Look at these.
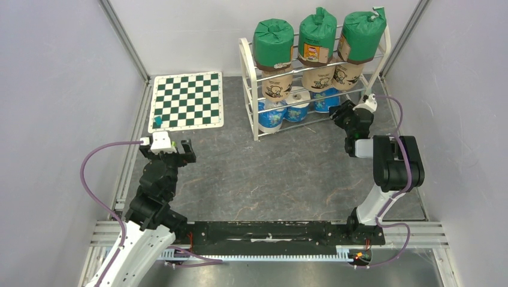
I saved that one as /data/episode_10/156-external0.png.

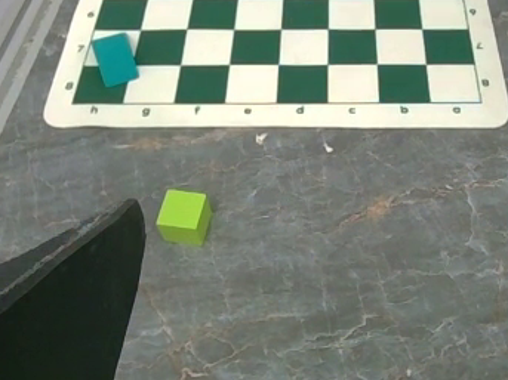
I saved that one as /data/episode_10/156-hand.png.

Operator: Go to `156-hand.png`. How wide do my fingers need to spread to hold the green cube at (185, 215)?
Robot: ~1.3 inches
